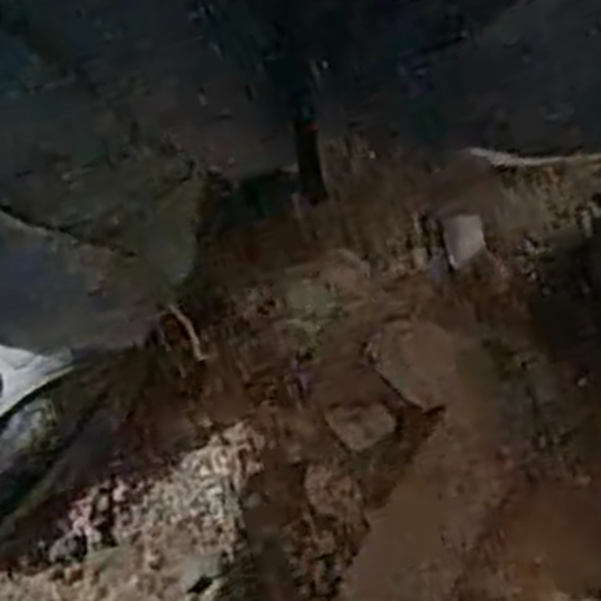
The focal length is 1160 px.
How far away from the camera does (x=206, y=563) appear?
530mm

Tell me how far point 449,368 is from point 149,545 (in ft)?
0.551

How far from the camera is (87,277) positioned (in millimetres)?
450

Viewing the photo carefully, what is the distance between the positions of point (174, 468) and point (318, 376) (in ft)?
0.273

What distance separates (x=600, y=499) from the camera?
54.2 centimetres

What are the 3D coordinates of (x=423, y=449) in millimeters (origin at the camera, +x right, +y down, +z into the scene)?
(58, 71, 559)

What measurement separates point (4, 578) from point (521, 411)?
0.254 meters

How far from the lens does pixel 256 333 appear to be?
1.887 feet

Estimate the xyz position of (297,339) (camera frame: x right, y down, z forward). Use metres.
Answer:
(-0.001, 0.019, 0.575)

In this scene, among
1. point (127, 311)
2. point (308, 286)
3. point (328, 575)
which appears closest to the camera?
point (127, 311)

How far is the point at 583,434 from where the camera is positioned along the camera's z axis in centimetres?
55.4

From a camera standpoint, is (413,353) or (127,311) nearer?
(127,311)

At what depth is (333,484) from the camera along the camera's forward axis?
1.808ft

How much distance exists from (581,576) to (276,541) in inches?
5.42

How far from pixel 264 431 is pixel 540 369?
0.447ft

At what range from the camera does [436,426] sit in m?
0.563

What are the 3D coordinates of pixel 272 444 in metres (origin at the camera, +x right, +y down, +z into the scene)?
(-0.013, 0.069, 0.557)

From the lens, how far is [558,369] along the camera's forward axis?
56.6 cm

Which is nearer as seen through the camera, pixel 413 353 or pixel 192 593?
pixel 192 593

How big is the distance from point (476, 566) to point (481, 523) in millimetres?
20

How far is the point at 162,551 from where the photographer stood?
53.2cm

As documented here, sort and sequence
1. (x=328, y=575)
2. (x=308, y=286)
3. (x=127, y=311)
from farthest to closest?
(x=308, y=286), (x=328, y=575), (x=127, y=311)
